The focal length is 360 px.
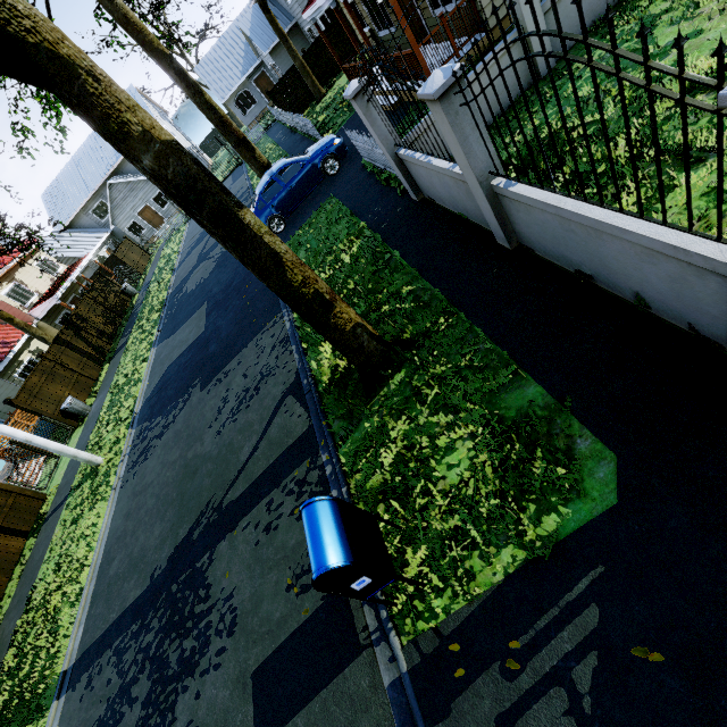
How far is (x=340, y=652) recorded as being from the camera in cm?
398

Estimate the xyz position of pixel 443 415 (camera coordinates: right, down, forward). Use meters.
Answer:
(1.00, 0.65, 4.55)

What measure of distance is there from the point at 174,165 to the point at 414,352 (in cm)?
380

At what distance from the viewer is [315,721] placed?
3.76 meters

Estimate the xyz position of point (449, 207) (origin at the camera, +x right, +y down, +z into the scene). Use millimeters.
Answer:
(1657, -3018, 7023)

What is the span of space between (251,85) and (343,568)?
44676 mm

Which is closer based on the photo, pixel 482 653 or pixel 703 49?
pixel 482 653

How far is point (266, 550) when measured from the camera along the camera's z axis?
214 inches

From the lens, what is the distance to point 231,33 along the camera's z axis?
34.8 metres

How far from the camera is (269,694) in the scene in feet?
13.8

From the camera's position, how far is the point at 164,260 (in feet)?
88.0

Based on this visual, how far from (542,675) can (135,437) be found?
12.0 m

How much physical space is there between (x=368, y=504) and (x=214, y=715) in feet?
10.4

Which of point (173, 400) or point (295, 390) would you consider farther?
point (173, 400)

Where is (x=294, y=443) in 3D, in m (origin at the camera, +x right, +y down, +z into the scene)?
(-1.21, 1.41, 6.39)

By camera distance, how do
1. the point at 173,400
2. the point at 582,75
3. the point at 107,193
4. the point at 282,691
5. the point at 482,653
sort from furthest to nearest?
the point at 107,193, the point at 173,400, the point at 582,75, the point at 282,691, the point at 482,653

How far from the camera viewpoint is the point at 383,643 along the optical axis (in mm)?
3779

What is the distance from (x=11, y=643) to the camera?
8672mm

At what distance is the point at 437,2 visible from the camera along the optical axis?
10.6m

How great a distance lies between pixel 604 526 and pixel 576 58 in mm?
3523

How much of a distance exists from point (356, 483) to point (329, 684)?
2.11 m

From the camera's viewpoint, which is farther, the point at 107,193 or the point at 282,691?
the point at 107,193

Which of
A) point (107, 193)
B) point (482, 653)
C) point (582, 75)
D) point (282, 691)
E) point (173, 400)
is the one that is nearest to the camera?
point (482, 653)
